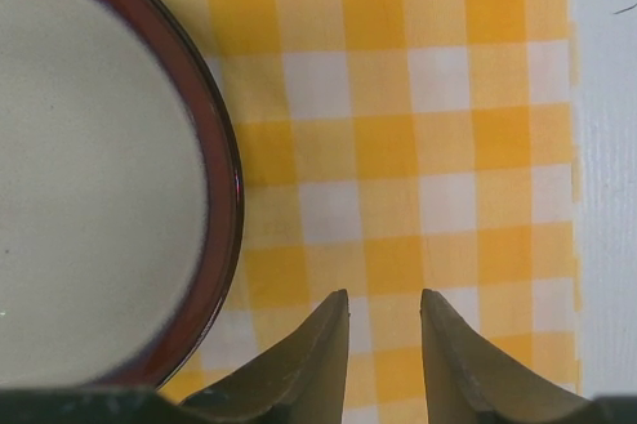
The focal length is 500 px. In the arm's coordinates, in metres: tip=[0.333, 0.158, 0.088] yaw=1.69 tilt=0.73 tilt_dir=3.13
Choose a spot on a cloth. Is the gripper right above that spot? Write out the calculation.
Cloth: pixel (391, 62)
Going straight down, the gripper lands at: (367, 257)
Gap right in the picture ~ 0.011 m
Gap up in the picture ~ 0.080 m
Picture right, in the arm's axes = (cos(yaw), sin(yaw)) = (cos(1.69), sin(1.69)) = (-0.119, 0.993)
Picture up, in the arm's axes = (-sin(yaw), cos(yaw)) = (-0.993, -0.119)
Move = gap right * picture right + gap up * picture up = 0.011 * (-0.119, 0.993) + 0.080 * (-0.993, -0.119) = (-0.081, 0.001) m
Target = tip + move = (0.333, 0.158) + (-0.081, 0.001) = (0.252, 0.159) m
Length of the move = sqrt((-0.081)**2 + 0.001**2) = 0.081 m
Lined up (within 0.02 m)? 0.081 >= 0.02, so no
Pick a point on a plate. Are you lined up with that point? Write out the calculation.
Plate: pixel (110, 202)
Going straight down, the gripper lands at: (367, 257)
Gap right in the picture ~ -0.101 m
Gap up in the picture ~ 0.025 m
Picture right, in the arm's axes = (cos(yaw), sin(yaw)) = (cos(1.69), sin(1.69)) = (-0.119, 0.993)
Picture up, in the arm's axes = (-sin(yaw), cos(yaw)) = (-0.993, -0.119)
Move = gap right * picture right + gap up * picture up = -0.101 * (-0.119, 0.993) + 0.025 * (-0.993, -0.119) = (-0.013, -0.103) m
Target = tip + move = (0.333, 0.158) + (-0.013, -0.103) = (0.320, 0.055) m
Length of the move = sqrt((-0.013)**2 + (-0.103)**2) = 0.104 m
Lined up (within 0.02 m)? 0.104 >= 0.02, so no
